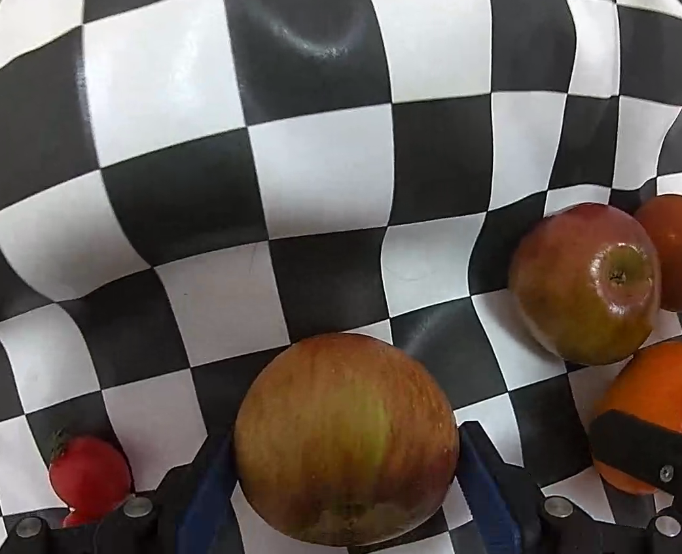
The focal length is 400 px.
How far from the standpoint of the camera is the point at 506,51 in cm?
11.3

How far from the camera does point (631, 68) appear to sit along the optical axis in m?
0.11

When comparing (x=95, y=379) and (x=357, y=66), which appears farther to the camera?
(x=95, y=379)

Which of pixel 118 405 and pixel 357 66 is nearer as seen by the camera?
pixel 357 66

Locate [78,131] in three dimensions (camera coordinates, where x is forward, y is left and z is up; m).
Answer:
(0.093, 0.076, 0.045)

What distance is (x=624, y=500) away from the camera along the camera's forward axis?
0.435 ft

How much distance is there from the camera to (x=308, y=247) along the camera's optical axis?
13.5 cm

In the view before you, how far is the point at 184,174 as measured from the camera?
10.8 centimetres

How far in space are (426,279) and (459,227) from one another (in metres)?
0.02

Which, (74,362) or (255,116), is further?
(74,362)

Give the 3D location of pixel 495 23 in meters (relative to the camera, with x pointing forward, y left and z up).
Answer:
(0.109, -0.051, 0.087)

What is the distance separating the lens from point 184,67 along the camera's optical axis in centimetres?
9.6

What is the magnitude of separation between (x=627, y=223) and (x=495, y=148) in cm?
6.3

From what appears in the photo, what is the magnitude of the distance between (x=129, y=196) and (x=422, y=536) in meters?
0.15

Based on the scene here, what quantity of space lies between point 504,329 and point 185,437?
13.3cm

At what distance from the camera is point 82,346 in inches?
5.22

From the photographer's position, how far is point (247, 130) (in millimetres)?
108

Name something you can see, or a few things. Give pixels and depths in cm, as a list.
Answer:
- apple (345, 438): 9.2 cm
- checkered desk (317, 151): 11.7 cm
- small strawberry (89, 474): 11.6 cm
